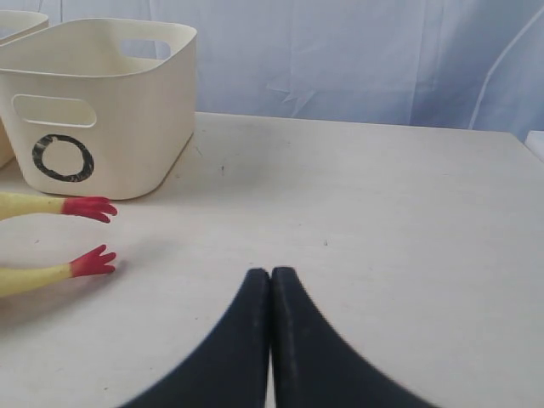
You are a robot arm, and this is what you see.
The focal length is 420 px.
Prompt: Tell me the distance from the viewpoint to the chicken. Answer in a sentence.
Response: The depth is 32.1 cm.

Prompt: Which way should I jog the tool to line it up with the chicken, left or right? Answer in a sentence.
Response: I'd say left.

